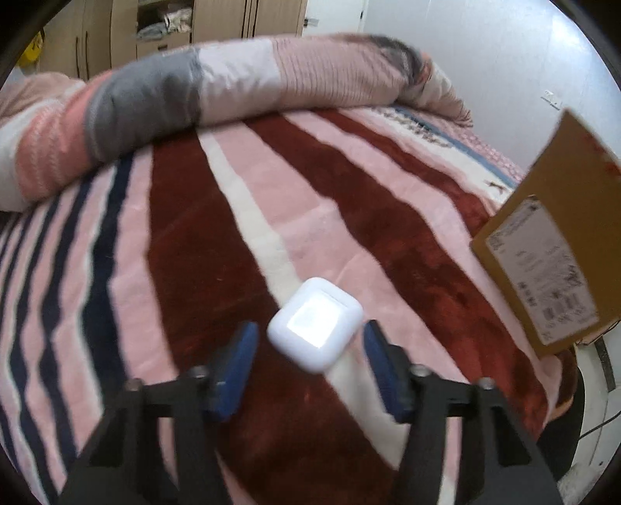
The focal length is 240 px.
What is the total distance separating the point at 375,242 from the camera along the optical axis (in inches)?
7.20

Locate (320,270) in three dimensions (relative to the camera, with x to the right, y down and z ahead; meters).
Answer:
(0.007, 0.005, 0.162)

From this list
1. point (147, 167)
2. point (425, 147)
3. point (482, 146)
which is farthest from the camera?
point (482, 146)

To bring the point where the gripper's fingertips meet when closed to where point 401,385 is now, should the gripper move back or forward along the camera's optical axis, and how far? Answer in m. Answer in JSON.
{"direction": "back", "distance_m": 0.059}

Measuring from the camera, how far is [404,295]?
0.159 meters

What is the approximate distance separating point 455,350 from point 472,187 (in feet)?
0.859

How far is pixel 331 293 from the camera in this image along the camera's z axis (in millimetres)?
139

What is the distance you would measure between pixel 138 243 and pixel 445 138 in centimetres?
61.7

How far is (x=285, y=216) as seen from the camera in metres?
0.187

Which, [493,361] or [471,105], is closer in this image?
[493,361]

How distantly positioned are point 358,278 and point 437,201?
0.146 m

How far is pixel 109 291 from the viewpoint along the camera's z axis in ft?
0.416

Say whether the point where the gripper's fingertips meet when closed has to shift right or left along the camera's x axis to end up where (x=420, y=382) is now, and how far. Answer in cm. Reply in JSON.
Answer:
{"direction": "right", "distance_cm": 4.0}

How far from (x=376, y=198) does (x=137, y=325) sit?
0.223 metres

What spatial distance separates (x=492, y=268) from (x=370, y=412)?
180 mm

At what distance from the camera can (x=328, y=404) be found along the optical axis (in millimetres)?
113

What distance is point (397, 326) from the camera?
0.146 m

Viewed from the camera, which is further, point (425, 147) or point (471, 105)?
point (471, 105)

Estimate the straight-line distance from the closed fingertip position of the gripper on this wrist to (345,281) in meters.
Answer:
0.044

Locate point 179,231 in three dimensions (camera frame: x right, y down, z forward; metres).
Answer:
(-0.104, -0.025, 0.168)

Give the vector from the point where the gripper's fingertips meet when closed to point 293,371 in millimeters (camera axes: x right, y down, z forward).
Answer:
(-9, 25, -9)

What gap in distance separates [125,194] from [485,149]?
0.823 meters

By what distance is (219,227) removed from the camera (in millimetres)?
174

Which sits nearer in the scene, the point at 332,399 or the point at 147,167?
the point at 332,399

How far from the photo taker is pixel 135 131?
0.239 metres

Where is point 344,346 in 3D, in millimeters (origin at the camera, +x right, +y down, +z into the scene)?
(19, 47, 127)

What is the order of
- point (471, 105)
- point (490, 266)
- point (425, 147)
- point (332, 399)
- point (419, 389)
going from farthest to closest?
point (471, 105) > point (425, 147) > point (490, 266) > point (332, 399) > point (419, 389)
